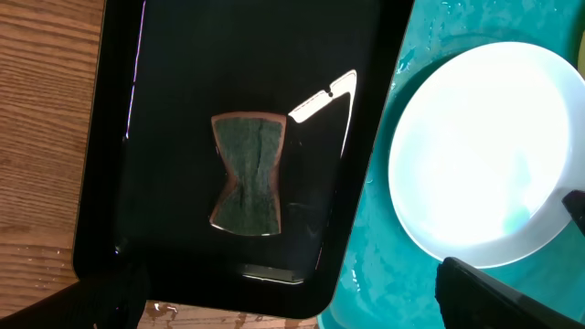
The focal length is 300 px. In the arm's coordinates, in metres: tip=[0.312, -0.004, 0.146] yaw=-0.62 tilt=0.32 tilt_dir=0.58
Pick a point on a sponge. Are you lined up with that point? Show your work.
Sponge: pixel (249, 174)
Where the gripper would land: (272, 183)
Offset right in the image ≈ -0.017 m
Offset up in the image ≈ 0.008 m
Image right, in the arm's axes = (cos(yaw), sin(yaw)) = (cos(-0.62), sin(-0.62)) = (0.814, -0.581)
Image up, in the arm's axes = (-sin(yaw), cos(yaw)) = (0.581, 0.814)
Move = offset right · image right + offset up · image up = -0.017 · (0.814, -0.581) + 0.008 · (0.581, 0.814) = (-0.009, 0.016) m
New position = tip + move = (0.312, -0.004) + (-0.009, 0.016) = (0.303, 0.012) m
Length of the move = √((-0.009)² + 0.016²) = 0.018 m
Lined up (within 0.02 m)? 0.018 < 0.02, so yes
